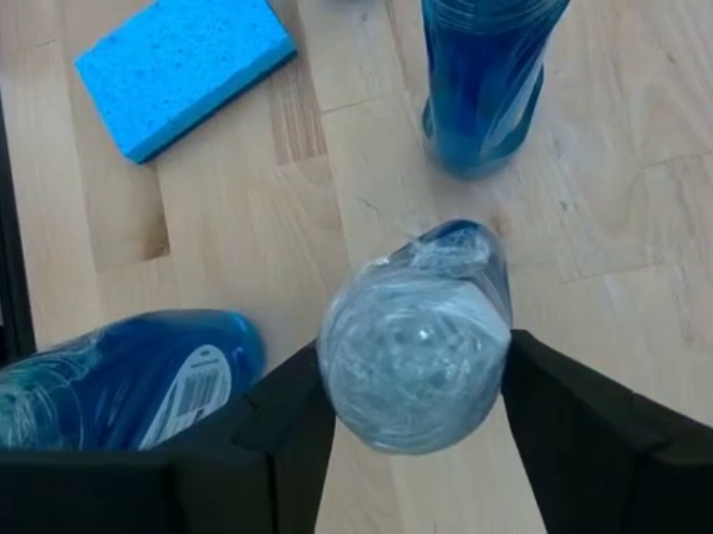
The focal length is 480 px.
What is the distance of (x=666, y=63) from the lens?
21.2cm

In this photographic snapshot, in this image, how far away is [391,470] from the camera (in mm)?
232

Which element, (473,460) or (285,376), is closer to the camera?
(285,376)

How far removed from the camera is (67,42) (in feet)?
0.902

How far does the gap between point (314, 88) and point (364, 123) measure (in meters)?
0.033

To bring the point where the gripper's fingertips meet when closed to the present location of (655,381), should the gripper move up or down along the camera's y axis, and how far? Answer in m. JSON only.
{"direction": "down", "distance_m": 0.032}

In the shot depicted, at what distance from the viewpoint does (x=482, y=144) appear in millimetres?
178

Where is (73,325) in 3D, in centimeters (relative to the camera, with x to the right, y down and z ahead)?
(-15.8, 3.3, 27.0)

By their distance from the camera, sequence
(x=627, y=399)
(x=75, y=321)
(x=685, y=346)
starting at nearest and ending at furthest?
(x=627, y=399) → (x=685, y=346) → (x=75, y=321)

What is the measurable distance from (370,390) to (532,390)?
2.9cm

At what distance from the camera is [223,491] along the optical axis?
45 millimetres

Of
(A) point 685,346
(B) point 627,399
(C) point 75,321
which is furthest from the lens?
(C) point 75,321

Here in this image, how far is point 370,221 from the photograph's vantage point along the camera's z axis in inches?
9.37

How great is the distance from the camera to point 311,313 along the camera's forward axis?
0.243 meters

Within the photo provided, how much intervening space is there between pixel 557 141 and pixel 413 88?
0.073m

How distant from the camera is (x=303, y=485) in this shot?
0.074m

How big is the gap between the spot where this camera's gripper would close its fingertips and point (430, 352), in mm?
22

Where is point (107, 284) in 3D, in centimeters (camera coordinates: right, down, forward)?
(-13.7, 0.9, 26.7)

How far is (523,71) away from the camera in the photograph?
5.45 inches

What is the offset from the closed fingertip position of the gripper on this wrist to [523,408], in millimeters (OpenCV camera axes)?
(18, 8, -19)

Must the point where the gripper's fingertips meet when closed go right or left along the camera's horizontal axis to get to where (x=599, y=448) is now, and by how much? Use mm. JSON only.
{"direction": "right", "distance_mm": 21}

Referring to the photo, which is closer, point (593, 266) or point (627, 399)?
point (627, 399)

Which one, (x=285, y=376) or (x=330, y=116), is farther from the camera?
(x=330, y=116)

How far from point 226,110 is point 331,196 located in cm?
7.5

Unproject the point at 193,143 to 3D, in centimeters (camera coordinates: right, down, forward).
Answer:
(-8.7, -6.6, 25.8)

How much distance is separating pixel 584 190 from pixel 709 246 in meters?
0.058
